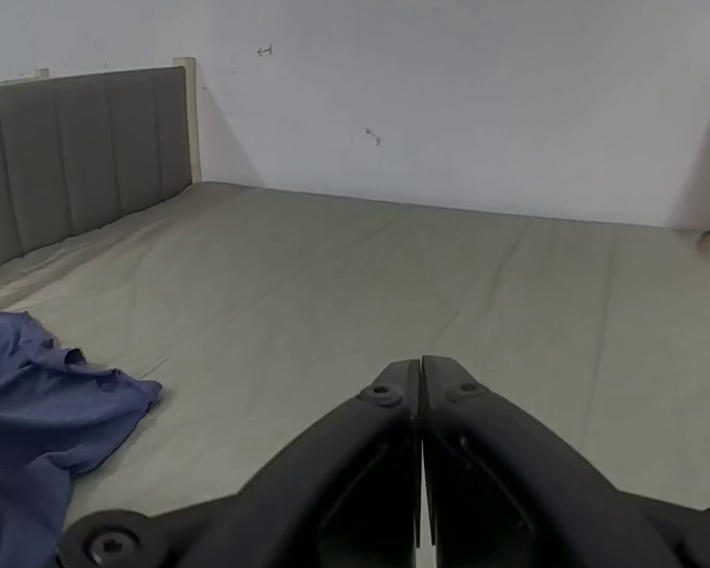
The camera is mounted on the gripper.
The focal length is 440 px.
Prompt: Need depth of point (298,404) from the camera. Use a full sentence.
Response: Looking through the camera, point (298,404) is about 50.8 cm away.

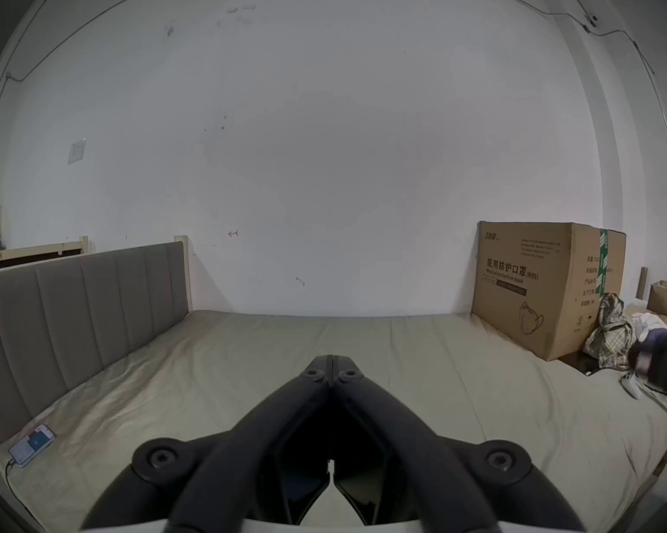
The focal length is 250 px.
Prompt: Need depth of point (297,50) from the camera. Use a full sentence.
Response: Looking through the camera, point (297,50) is about 96.6 cm away.

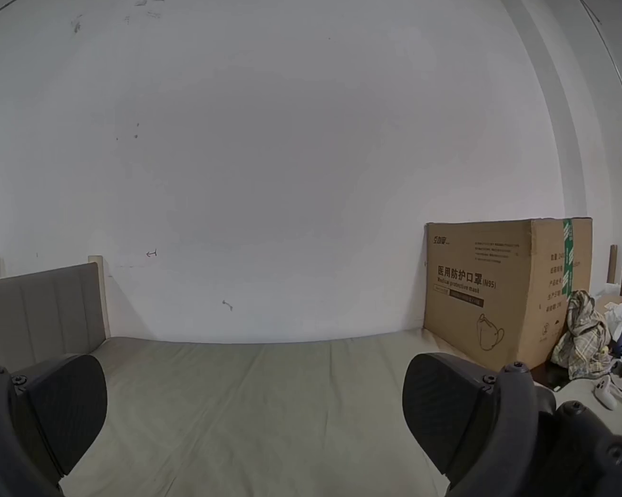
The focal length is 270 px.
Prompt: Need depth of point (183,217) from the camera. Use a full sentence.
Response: Looking through the camera, point (183,217) is about 103.8 cm away.

